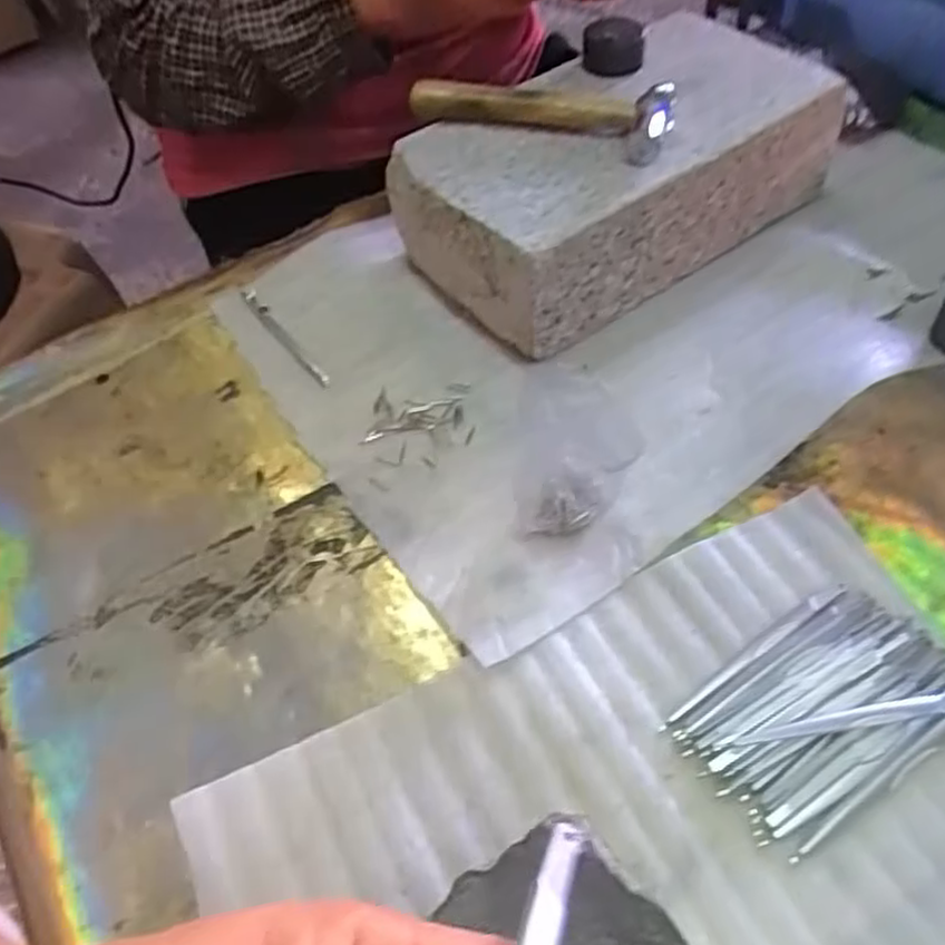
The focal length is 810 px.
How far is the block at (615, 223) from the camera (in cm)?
49.9
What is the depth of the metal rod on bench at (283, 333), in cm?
48.5
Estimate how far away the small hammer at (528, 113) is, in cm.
46.3
